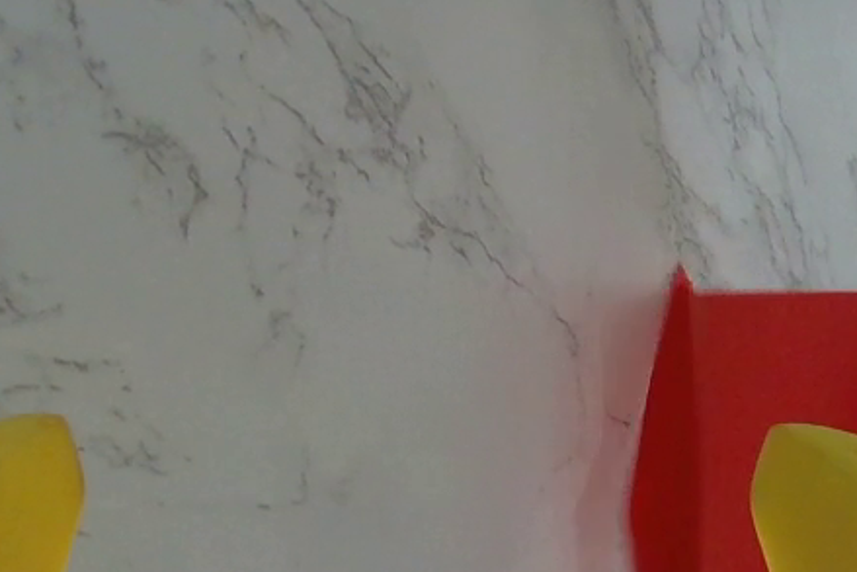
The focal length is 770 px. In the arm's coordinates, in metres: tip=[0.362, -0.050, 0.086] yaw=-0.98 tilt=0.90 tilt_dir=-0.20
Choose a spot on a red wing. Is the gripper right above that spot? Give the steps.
Red wing: pixel (764, 364)
Going straight down, the gripper lands at: (164, 387)
Gap right in the picture ≈ 0.153 m
Gap up in the picture ≈ -0.002 m
Picture right, in the arm's axes = (cos(yaw), sin(yaw)) = (cos(-0.98), sin(-0.98)) = (0.557, -0.830)
Picture up, in the arm's axes = (-sin(yaw), cos(yaw)) = (0.830, 0.557)
Move = gap right × picture right + gap up × picture up = 0.153 × (0.557, -0.830) + (-0.002) × (0.830, 0.557) = (0.084, -0.128) m
Target = tip + move = (0.362, -0.050) + (0.084, -0.128) = (0.446, -0.178) m
Distance to move = √(0.084² + (-0.128)²) = 0.153 m
Lined up (within 0.02 m)? 0.153 ≥ 0.02, so no
